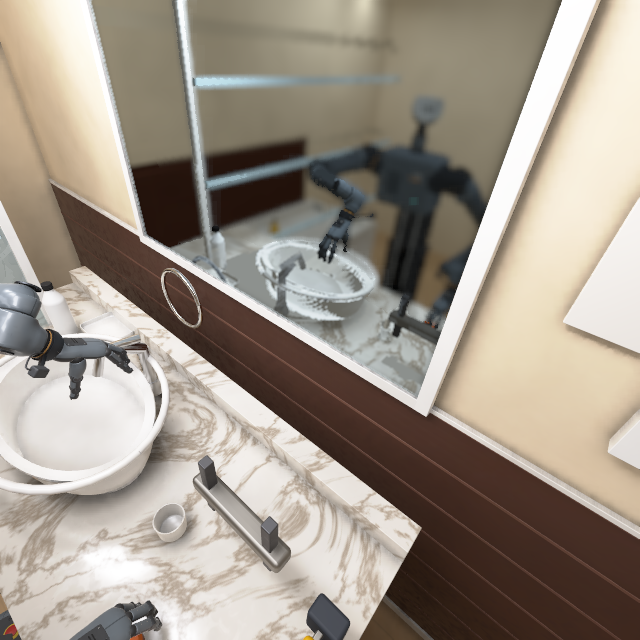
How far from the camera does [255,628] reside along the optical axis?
730 mm

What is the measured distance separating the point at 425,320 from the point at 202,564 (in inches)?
28.84

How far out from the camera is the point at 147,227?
1.354 metres

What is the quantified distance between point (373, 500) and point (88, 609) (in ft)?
2.101

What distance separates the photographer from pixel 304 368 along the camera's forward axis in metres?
1.119

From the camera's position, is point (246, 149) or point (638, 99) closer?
point (638, 99)

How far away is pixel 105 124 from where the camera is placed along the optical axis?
49.61 inches

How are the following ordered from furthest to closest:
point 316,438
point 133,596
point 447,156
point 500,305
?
1. point 316,438
2. point 133,596
3. point 500,305
4. point 447,156

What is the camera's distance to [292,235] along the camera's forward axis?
0.877 meters

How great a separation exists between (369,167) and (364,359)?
45.2 centimetres

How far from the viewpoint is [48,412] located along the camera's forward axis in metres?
1.058

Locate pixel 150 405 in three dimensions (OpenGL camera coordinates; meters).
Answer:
(-0.452, -0.228, -0.960)

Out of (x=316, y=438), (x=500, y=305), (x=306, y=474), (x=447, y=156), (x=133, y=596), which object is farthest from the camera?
(x=316, y=438)

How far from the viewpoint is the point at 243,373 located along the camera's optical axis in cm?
140.7

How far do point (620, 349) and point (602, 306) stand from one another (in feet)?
0.284

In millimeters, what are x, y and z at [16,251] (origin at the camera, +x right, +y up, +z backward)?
(-1016, 229, -1207)

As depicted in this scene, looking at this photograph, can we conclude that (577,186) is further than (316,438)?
No

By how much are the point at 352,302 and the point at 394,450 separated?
1.508 ft

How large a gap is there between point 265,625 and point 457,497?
1.746 feet

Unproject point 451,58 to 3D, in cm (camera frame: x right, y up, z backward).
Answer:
(18.7, 37.2, -51.2)

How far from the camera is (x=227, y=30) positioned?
0.734 metres

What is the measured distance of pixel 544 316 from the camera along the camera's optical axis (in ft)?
1.997

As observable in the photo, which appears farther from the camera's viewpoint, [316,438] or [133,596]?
[316,438]
